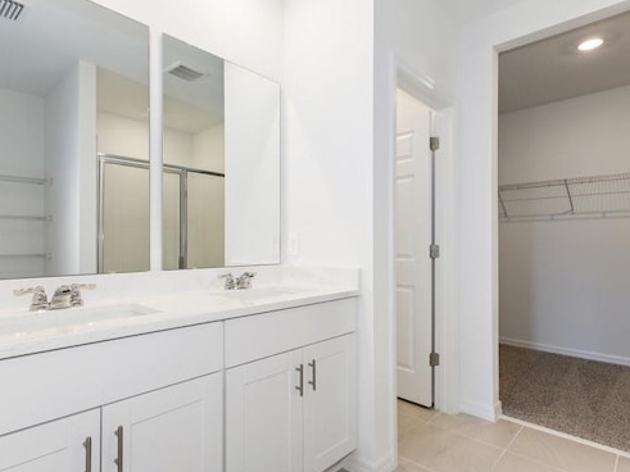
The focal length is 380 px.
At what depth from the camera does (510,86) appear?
11.6ft

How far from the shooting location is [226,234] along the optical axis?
6.58ft

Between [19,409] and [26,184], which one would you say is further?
[26,184]

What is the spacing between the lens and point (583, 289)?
369cm

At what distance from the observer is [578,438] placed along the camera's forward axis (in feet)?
6.97

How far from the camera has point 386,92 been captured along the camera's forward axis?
1903 millimetres

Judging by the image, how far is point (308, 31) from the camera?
2.13 metres

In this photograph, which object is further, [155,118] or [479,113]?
[479,113]

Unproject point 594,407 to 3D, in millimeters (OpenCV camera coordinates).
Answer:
(1890, 1160, 2527)

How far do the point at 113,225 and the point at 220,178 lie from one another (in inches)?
23.3

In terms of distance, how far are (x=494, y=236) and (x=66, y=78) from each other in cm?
244

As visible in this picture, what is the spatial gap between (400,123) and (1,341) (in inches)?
101

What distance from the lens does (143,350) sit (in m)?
1.07

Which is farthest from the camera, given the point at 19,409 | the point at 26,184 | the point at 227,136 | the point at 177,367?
the point at 227,136

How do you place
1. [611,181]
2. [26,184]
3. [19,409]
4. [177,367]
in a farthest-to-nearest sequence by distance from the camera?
1. [611,181]
2. [26,184]
3. [177,367]
4. [19,409]

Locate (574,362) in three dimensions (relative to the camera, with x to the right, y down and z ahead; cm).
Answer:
(243, 119, 352)

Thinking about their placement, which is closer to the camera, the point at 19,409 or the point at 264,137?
the point at 19,409

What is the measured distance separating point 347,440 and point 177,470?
0.88 metres

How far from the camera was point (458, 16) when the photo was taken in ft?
8.15

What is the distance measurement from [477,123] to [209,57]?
1709mm

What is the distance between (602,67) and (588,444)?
2864mm

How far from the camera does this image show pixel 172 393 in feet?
3.72

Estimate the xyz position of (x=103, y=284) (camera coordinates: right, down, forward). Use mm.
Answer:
(-859, 196, 1511)
